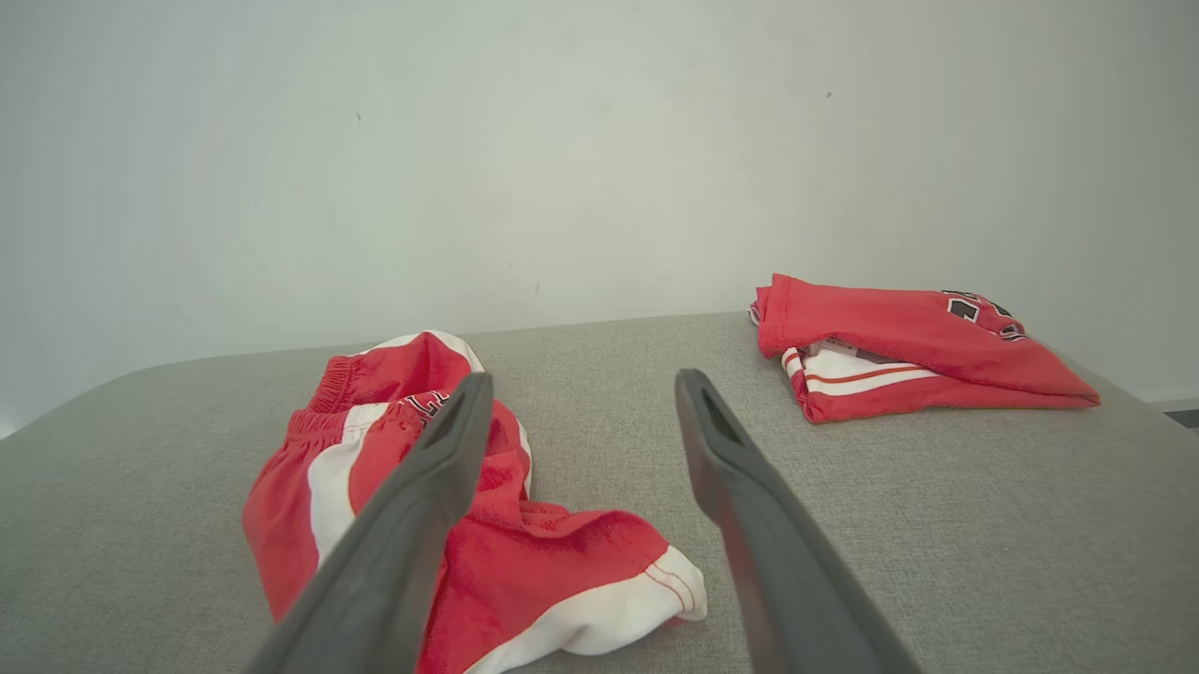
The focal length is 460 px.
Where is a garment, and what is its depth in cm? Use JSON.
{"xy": [888, 352], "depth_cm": 31.4}
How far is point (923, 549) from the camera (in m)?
0.212
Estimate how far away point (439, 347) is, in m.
0.337
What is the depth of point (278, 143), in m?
0.585
